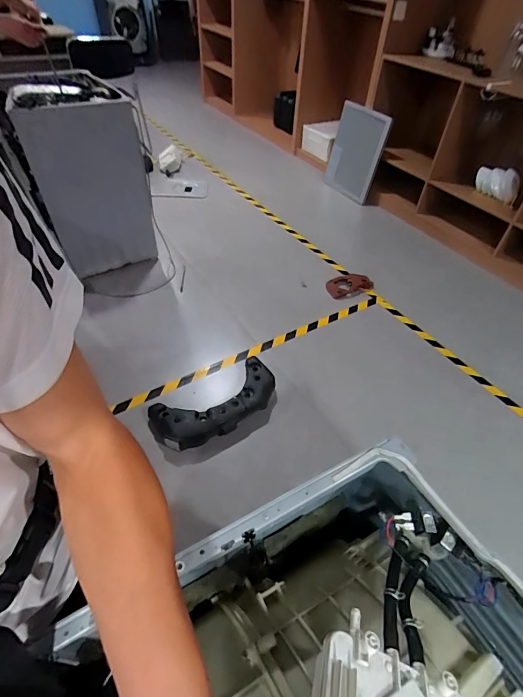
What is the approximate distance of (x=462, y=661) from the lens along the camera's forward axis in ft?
1.36

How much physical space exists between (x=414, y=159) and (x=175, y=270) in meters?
1.76

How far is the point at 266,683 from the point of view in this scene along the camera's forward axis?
40.1 cm

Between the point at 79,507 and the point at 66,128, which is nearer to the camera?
the point at 79,507

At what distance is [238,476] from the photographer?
131.4 centimetres

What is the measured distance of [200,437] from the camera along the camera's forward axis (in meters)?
1.34

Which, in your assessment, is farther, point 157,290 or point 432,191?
point 432,191

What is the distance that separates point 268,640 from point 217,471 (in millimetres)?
900

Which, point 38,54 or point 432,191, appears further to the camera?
point 432,191

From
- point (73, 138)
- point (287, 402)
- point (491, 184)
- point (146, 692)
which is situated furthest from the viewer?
point (491, 184)

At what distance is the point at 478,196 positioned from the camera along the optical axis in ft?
6.81

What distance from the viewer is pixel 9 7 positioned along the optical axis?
1.39 m

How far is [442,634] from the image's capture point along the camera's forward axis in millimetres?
440

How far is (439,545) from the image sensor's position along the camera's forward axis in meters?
0.46

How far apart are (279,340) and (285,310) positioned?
24.1 cm

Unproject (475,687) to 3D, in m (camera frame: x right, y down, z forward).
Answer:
(0.247, 0.392, 0.392)

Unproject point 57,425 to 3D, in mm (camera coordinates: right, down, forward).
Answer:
(-134, 52, 245)

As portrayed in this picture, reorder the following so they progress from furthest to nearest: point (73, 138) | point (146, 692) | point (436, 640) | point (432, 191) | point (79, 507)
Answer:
point (432, 191) → point (73, 138) → point (436, 640) → point (79, 507) → point (146, 692)

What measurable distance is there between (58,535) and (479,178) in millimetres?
2513

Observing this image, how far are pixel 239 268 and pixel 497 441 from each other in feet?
5.18

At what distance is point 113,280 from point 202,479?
1253mm

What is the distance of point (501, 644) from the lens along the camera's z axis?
484 mm

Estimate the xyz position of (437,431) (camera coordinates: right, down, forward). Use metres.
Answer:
(0.726, 0.346, 1.452)
